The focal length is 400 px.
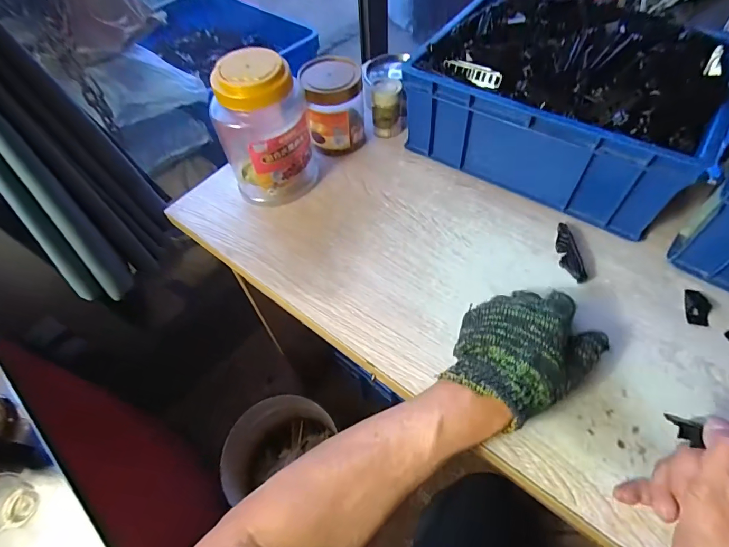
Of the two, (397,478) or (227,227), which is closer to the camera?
(397,478)

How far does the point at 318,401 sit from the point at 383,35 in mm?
940

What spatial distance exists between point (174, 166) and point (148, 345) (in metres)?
0.540

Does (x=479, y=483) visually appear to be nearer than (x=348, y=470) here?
No

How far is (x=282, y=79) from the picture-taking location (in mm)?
438

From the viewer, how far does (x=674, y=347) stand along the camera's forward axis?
0.401 metres

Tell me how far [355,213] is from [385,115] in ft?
0.539

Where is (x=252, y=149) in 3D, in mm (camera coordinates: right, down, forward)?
(-130, -144, 458)

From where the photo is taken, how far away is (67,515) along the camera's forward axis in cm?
42.9

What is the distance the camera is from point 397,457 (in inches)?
12.25

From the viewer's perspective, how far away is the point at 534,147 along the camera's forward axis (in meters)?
0.462

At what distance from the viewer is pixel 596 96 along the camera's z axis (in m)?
0.441

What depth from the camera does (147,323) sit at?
1.190 meters

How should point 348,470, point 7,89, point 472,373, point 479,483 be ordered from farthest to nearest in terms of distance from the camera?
point 479,483 > point 7,89 > point 472,373 > point 348,470

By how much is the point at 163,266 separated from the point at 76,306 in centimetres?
23.4

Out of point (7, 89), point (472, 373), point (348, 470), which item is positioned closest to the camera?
point (348, 470)

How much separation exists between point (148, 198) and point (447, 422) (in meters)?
0.551

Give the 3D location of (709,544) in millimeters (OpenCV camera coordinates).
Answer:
(223, 176, 257)

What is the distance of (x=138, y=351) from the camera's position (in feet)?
3.844

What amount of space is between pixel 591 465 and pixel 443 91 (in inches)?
16.54

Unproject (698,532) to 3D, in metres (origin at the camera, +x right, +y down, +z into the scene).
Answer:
(0.222, 0.172, 0.264)

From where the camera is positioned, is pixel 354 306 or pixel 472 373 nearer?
pixel 472 373

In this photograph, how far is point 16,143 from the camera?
1.359ft
